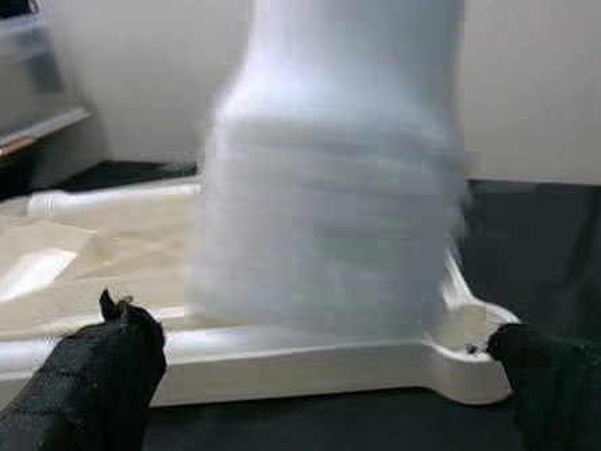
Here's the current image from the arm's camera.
Which of the two, the spot at pixel (43, 412) or the spot at pixel (555, 326), is further from the camera?
Answer:
spot at pixel (555, 326)
Distance of the spot at pixel (455, 4) from the lens? Report lengths in cm. No need to be exact.
Answer:
12
What distance separates the spot at pixel (130, 323) from the camera? Report lengths in cm. No need to be exact.
Answer:
9
The spot at pixel (103, 224) vs the spot at pixel (120, 319), which is nearer the lens?
Answer:
spot at pixel (120, 319)
